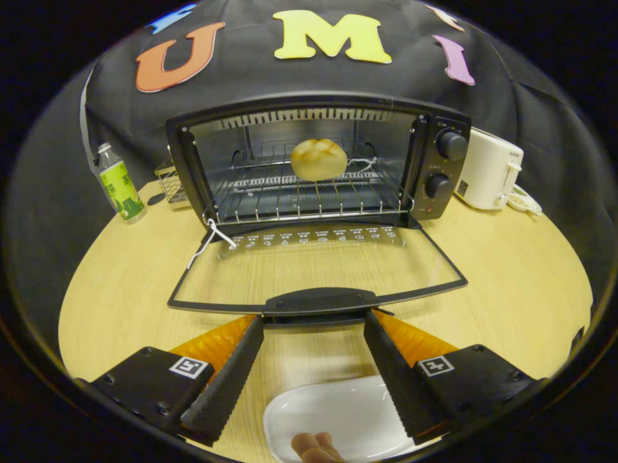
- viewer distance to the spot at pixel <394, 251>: 23.9 cm.
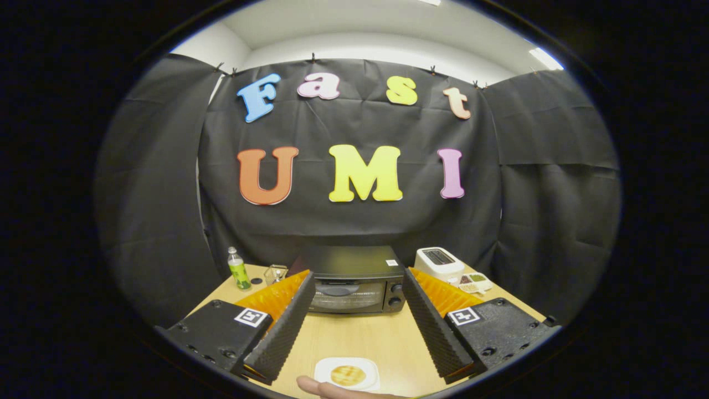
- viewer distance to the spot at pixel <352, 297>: 42.9 cm.
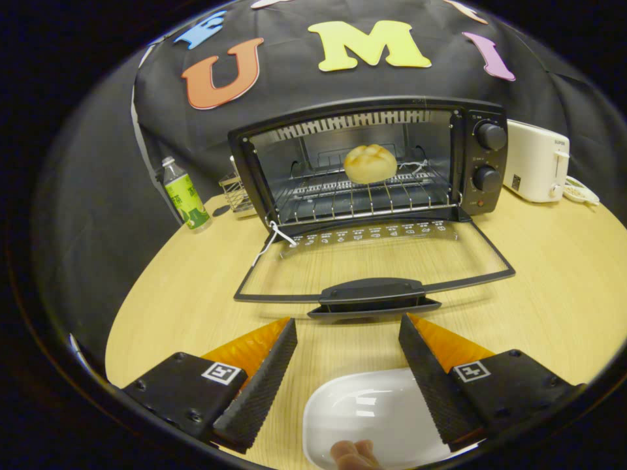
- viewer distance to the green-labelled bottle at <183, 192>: 38.9 cm.
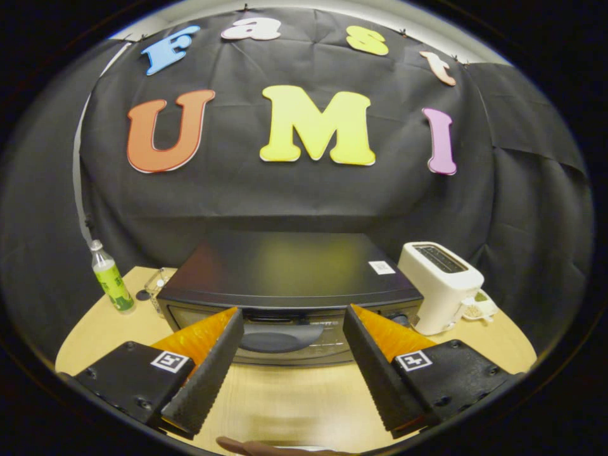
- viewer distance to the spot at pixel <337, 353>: 23.7 cm.
